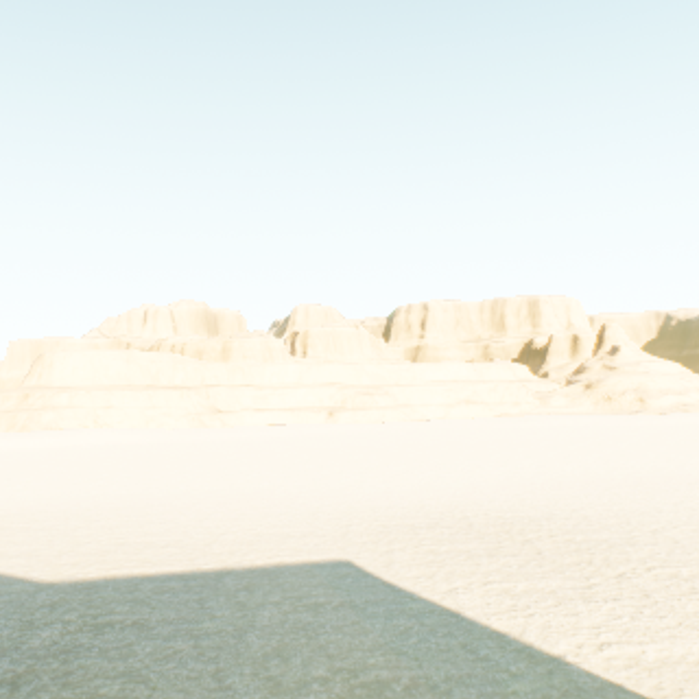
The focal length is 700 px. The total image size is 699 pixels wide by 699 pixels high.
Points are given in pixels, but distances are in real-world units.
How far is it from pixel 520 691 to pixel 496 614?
10.3 ft

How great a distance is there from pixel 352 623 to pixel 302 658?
1741 millimetres

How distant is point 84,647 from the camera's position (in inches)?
436

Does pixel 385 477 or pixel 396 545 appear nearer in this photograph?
pixel 396 545

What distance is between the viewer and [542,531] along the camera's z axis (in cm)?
1978

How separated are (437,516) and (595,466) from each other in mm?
16464

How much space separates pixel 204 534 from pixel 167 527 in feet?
5.78

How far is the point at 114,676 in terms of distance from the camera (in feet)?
32.7

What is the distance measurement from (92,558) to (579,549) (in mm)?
11807

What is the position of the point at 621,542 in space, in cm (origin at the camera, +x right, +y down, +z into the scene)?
(661, 473, 1828)

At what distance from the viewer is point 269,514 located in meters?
23.3

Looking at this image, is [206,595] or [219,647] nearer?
[219,647]

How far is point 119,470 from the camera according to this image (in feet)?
127

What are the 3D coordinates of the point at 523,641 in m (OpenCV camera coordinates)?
(2.58, 4.43, 11.31)

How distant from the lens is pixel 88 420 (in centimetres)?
7417

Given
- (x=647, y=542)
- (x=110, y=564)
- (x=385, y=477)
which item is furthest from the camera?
(x=385, y=477)

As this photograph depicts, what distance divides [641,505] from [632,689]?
15.5 meters

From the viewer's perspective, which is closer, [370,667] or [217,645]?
[370,667]

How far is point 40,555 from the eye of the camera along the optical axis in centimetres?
1760

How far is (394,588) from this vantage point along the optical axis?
1431 centimetres

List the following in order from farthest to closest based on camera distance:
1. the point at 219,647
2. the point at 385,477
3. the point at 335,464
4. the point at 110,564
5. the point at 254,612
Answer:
1. the point at 335,464
2. the point at 385,477
3. the point at 110,564
4. the point at 254,612
5. the point at 219,647

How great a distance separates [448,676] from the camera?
393 inches

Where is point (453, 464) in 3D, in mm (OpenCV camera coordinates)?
(5351, 6080, 38549)
